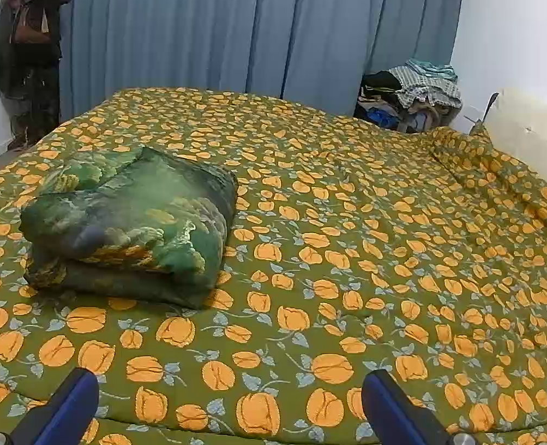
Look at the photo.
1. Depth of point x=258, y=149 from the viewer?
100 cm
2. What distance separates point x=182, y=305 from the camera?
41 cm
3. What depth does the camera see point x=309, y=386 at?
34 cm
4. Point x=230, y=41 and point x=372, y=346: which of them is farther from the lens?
Point x=230, y=41
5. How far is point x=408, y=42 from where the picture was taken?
225 cm
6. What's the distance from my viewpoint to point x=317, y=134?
131 cm
